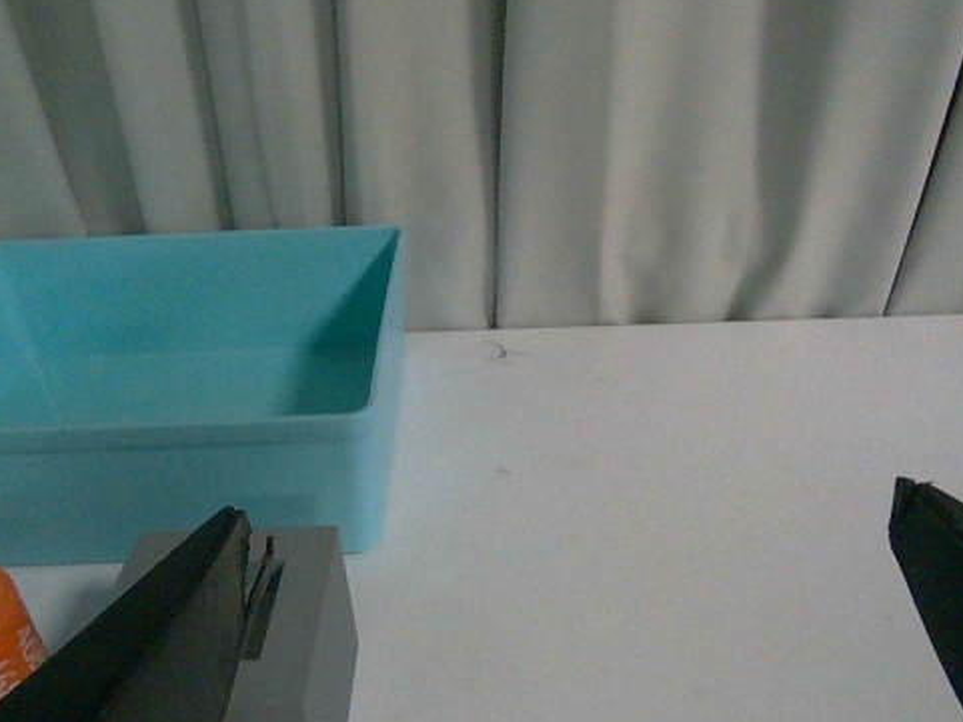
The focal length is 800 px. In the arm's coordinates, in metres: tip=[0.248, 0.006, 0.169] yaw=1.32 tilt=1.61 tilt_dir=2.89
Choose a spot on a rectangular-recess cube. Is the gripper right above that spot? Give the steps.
Rectangular-recess cube: at (299, 675)
Going straight down, the gripper lands: below the picture
Offset right in the picture ≈ -0.079 m
Offset up in the picture ≈ 0.119 m
Picture right, in the arm's axes = (cos(yaw), sin(yaw)) = (cos(1.32), sin(1.32)) = (0.248, 0.969)
Picture up, in the arm's axes = (-sin(yaw), cos(yaw)) = (-0.969, 0.248)
Move = offset right * picture right + offset up * picture up = -0.079 * (0.248, 0.969) + 0.119 * (-0.969, 0.248) = (-0.135, -0.047) m
New position = tip + move = (0.248, 0.006) + (-0.135, -0.047) = (0.113, -0.041) m
Distance to move = sqrt((-0.135)^2 + (-0.047)^2) = 0.143 m
Lined up (within 0.02 m)? 0.143 >= 0.02, so no
